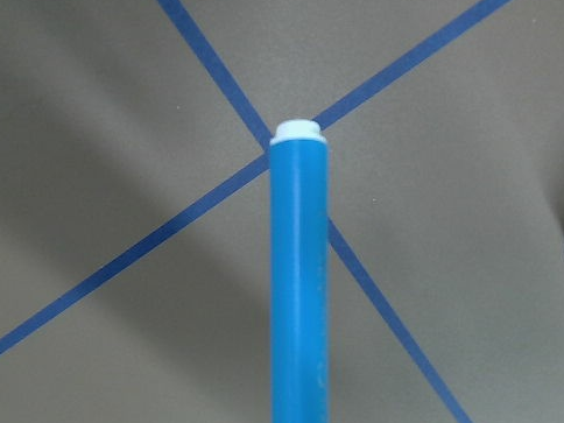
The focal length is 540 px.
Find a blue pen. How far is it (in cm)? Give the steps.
Position in the image: (296, 146)
Edge pixels: (271, 335), (326, 335)
Size in the image = 326 - 271 = 55 px
True size: about 1.2 cm
Distance from the camera = focal length * true size / size in the image = 540 * 1.2 / 55 = 11.8 cm
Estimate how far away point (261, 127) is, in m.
0.334
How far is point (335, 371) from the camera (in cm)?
44.4
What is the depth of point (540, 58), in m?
0.332
